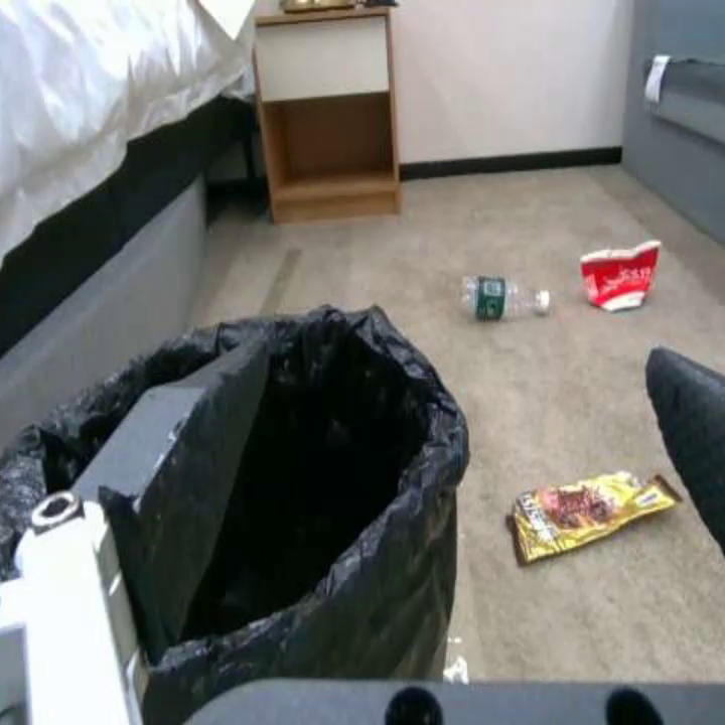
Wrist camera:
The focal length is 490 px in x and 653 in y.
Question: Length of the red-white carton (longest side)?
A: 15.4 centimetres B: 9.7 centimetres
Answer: A

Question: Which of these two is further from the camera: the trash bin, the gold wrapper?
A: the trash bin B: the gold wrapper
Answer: B

